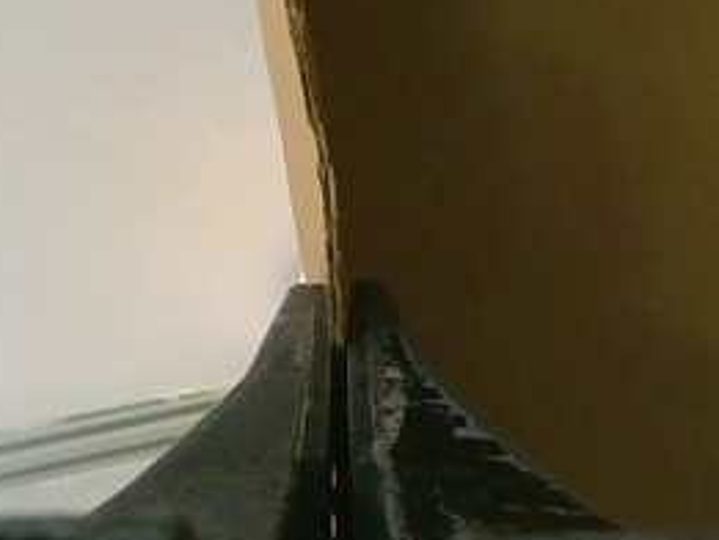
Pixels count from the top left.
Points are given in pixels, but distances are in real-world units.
The Euclidean distance from the spot at (378, 265) to the spot at (130, 185) measures 554 millimeters.
The spot at (378, 265) lies at roughly 171 millimeters from the camera.
In this image, the depth of the spot at (279, 511) is roughly 77 millimeters.
The distance from the camera to the spot at (37, 309) is 751 millimeters.
Of the spot at (698, 417) and the spot at (177, 139), the lower depth value goes to the spot at (698, 417).
